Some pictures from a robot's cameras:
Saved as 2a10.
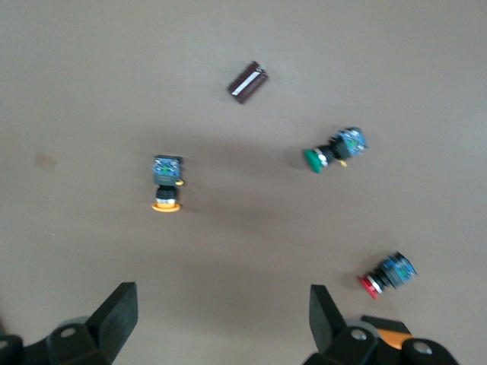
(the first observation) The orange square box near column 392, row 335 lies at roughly 0.472 m from the camera.
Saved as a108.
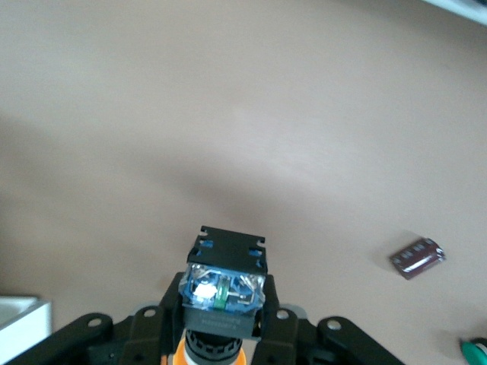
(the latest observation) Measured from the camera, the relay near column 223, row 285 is 0.135 m away.
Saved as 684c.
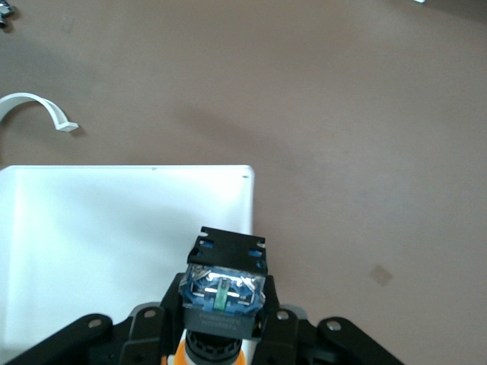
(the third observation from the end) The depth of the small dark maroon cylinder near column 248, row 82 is 0.380 m.
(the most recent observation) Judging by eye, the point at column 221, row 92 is 0.496 m from the camera.
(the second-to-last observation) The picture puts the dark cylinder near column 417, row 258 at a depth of 0.343 m.
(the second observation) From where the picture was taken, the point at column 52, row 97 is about 0.389 m away.
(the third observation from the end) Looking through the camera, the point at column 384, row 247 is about 0.469 m away.
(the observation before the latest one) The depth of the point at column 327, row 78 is 0.361 m.
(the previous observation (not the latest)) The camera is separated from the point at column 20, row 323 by 0.373 m.
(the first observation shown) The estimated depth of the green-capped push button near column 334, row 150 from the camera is 0.405 m.
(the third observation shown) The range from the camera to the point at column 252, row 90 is 0.489 m.
